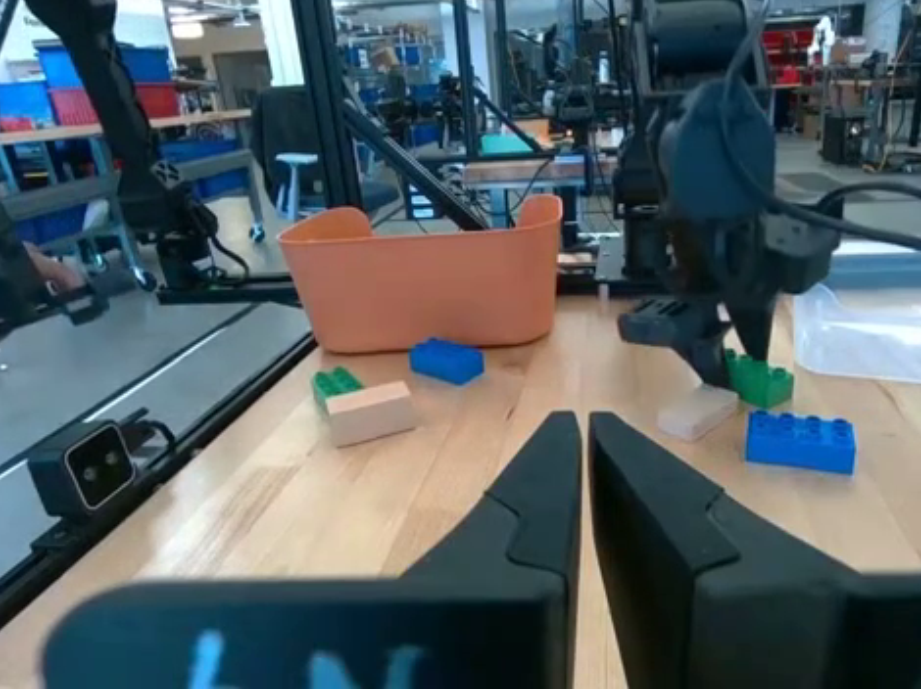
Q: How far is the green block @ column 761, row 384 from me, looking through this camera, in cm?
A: approximately 46.4 centimeters
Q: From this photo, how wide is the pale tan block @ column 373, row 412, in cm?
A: approximately 3.6 centimeters
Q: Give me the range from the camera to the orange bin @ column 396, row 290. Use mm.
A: approximately 581 millimeters
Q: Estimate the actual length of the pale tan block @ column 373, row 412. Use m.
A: approximately 0.060 meters
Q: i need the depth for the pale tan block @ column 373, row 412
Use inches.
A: approximately 18.3 inches
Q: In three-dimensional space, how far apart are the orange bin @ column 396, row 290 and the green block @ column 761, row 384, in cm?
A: approximately 32.3 centimeters
